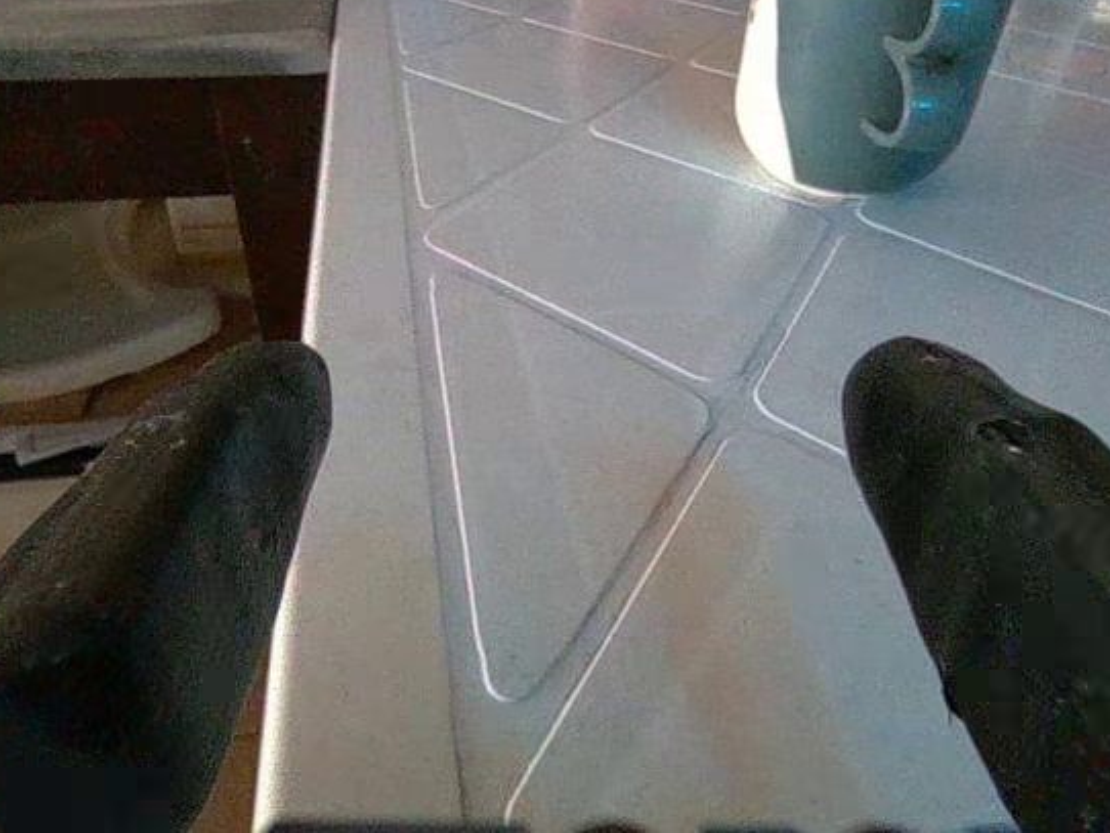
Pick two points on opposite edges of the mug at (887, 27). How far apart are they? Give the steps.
Actual size: about 6.8 cm
Opposite edges: (752, 6), (994, 45)
Size in the image = sqrt((994 - 752)^2 + (45 - 6)^2) = 245 px
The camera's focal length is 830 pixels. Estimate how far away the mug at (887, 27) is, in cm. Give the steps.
Distance from the camera = focal length * actual size / size in the image = 830 * 6.8 / 245 = 23.0 cm
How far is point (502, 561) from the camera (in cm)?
15.0
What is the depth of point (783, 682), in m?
0.133
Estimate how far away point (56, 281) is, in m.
0.881
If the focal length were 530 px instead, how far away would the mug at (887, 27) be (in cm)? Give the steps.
Distance from the camera = focal length * actual size / size in the image = 530 * 6.8 / 245 = 14.7 cm
